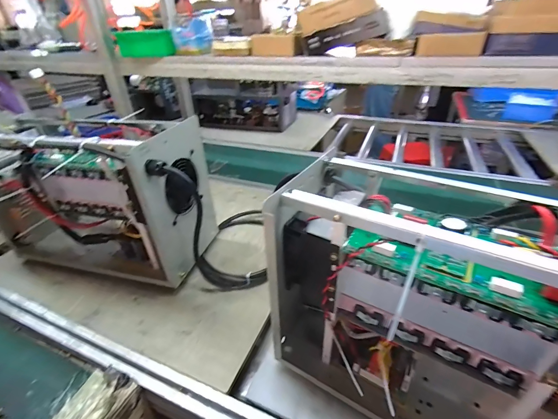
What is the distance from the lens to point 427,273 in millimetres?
295

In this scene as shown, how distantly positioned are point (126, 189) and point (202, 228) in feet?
0.635

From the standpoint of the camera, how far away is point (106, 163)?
0.513 metres

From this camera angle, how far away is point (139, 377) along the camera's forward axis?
473 mm

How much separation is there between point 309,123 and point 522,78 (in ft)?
3.625

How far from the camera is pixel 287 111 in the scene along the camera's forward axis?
5.211 ft

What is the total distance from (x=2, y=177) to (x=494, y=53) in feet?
3.617

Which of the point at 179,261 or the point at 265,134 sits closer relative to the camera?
the point at 179,261

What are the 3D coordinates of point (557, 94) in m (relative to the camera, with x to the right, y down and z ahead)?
(1.472, -0.605, 1.530)

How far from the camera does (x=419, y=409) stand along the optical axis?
40.6 cm

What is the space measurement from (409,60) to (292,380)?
72.6cm

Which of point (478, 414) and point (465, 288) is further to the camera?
point (478, 414)

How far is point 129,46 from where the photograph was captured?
965mm

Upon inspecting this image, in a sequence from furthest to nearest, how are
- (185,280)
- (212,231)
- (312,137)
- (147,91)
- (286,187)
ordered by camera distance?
1. (147,91)
2. (312,137)
3. (212,231)
4. (185,280)
5. (286,187)

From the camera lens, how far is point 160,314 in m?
0.576

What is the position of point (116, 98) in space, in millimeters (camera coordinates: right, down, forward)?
(-612, -418, 1093)

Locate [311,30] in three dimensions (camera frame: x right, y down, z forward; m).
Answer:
(0.082, -0.453, 0.731)

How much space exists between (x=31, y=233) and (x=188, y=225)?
18.41 inches

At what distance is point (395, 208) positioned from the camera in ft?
1.244

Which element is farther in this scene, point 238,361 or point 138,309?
point 138,309

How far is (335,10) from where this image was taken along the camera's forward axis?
690 millimetres

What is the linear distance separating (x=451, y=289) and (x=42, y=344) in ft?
2.187

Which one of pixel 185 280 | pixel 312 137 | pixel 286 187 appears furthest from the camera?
pixel 312 137
